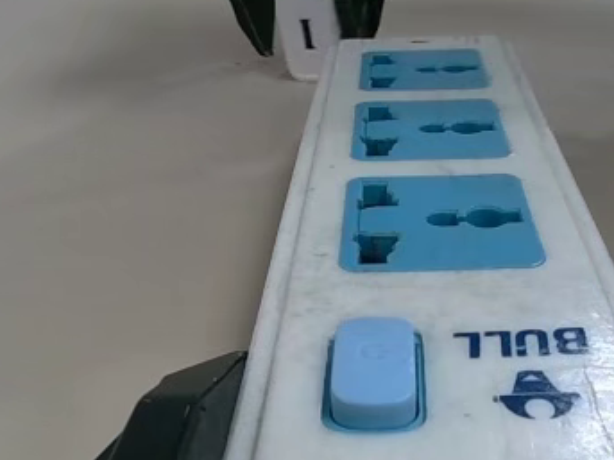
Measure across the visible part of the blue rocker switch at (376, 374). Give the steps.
Actual size ≈ 1.2 cm
Edges: (326, 374), (423, 374)
Size in the image = 423 - 326 = 97 px
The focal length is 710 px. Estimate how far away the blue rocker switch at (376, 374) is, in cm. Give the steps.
Depth = focal length × actual size / size in the image = 710 × 1.2 / 97 = 8.8 cm
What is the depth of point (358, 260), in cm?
11.1
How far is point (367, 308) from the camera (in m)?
0.100
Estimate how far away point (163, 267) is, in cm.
18.2
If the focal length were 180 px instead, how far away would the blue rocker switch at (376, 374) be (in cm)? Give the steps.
Depth = focal length × actual size / size in the image = 180 × 1.2 / 97 = 2.2 cm
